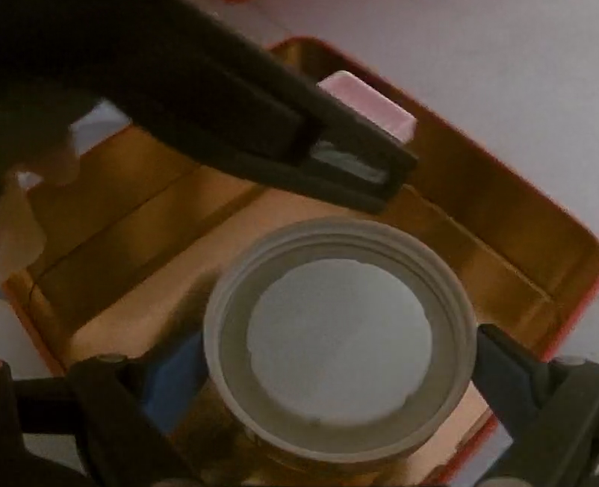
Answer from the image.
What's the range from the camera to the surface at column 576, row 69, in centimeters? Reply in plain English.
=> In this image, the depth of the surface at column 576, row 69 is roughly 34.9 cm.
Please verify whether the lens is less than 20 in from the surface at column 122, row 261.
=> yes
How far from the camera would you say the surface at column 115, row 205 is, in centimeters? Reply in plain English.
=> The surface at column 115, row 205 is at a depth of 25.2 cm.
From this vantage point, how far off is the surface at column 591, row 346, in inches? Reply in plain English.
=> In camera coordinates, the surface at column 591, row 346 has a depth of 9.4 in.
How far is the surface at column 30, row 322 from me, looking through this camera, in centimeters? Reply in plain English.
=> The estimated depth of the surface at column 30, row 322 from the camera is 18.3 cm.
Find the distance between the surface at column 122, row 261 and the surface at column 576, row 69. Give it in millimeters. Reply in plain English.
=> The vector from the surface at column 122, row 261 to the surface at column 576, row 69 has a length of 325 mm.
